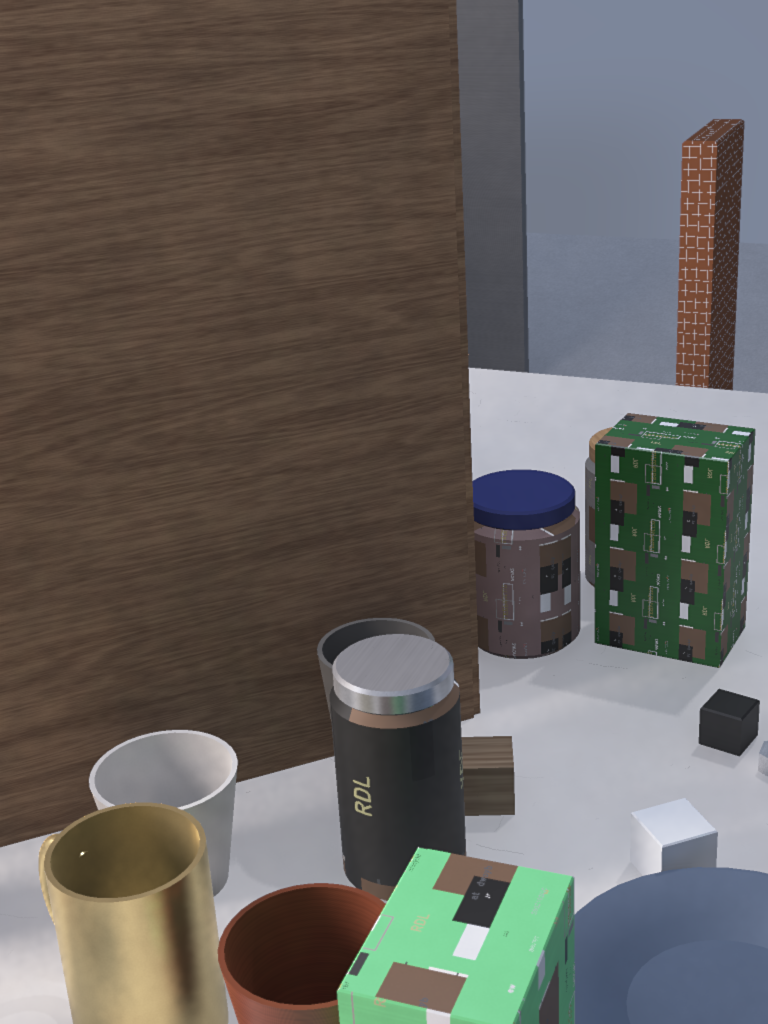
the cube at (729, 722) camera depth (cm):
93.8
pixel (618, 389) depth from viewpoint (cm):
160.1
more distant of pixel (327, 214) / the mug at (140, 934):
pixel (327, 214)
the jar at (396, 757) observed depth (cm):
78.4
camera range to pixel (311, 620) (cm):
92.7
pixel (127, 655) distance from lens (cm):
88.6
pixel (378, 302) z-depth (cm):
86.4
